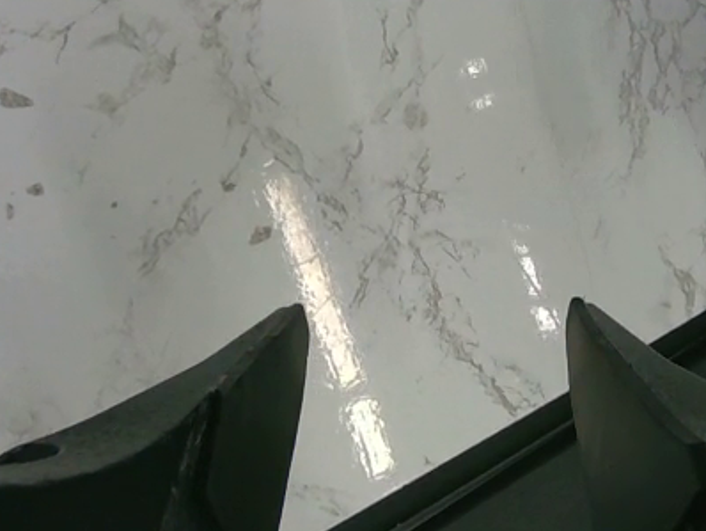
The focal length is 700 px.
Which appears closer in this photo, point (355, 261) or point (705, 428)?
point (705, 428)

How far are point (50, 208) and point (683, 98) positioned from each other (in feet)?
1.134

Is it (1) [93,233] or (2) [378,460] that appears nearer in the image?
(1) [93,233]

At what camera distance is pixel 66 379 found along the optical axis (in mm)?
282

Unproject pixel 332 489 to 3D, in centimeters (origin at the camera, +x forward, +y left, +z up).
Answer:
(32.8, 0.8, -10.3)

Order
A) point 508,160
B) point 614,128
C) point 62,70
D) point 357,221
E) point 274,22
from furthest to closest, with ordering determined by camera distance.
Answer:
point 614,128 → point 508,160 → point 357,221 → point 274,22 → point 62,70

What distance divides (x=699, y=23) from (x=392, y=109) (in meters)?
0.220

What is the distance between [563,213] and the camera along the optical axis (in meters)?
0.368

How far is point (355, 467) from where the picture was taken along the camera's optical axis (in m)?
0.332

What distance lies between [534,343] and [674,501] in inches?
11.63

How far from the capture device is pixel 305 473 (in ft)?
1.060

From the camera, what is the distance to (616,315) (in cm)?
38.8

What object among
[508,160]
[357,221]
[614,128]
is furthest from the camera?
[614,128]

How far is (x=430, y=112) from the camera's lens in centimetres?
33.3

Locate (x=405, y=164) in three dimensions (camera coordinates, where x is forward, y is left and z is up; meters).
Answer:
(0.330, -0.025, 0.048)

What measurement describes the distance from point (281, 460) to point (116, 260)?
179 millimetres

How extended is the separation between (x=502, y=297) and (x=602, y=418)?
24.7 cm

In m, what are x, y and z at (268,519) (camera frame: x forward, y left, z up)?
(0.120, 0.014, -0.042)

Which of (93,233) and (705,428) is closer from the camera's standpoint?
(705,428)

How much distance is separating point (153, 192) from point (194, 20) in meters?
0.072

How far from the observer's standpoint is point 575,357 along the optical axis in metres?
0.136

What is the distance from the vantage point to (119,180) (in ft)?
0.931

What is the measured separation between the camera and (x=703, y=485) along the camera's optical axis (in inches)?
2.70
